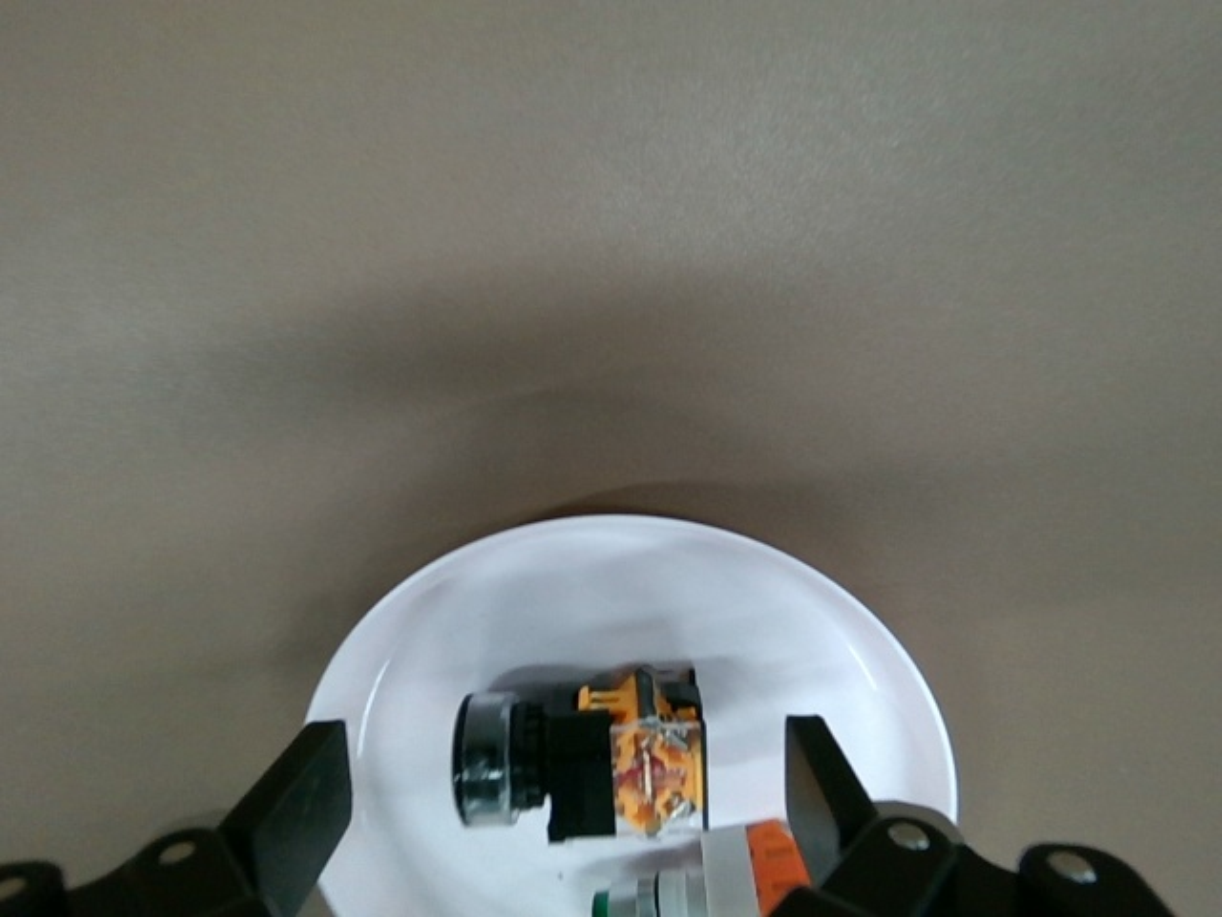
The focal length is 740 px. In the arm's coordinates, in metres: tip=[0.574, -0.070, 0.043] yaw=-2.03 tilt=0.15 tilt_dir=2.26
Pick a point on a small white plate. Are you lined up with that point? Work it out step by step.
Small white plate: pixel (587, 593)
Going straight down, the gripper lands at: (586, 629)
Offset right in the image ≈ 0.001 m
Offset up in the image ≈ 0.012 m
Image right, in the arm's axes = (cos(yaw), sin(yaw)) = (cos(-2.03), sin(-2.03)) = (-0.443, -0.896)
Image up, in the arm's axes = (-sin(yaw), cos(yaw)) = (0.896, -0.443)
Move = offset right × image right + offset up × image up = 0.001 × (-0.443, -0.896) + 0.012 × (0.896, -0.443) = (0.010, -0.006) m
New position = tip + move = (0.574, -0.070) + (0.010, -0.006) = (0.584, -0.076) m
Length of the move = √(0.010² + (-0.006)²) = 0.012 m
Lined up (within 0.02 m)? 0.012 < 0.02, so yes
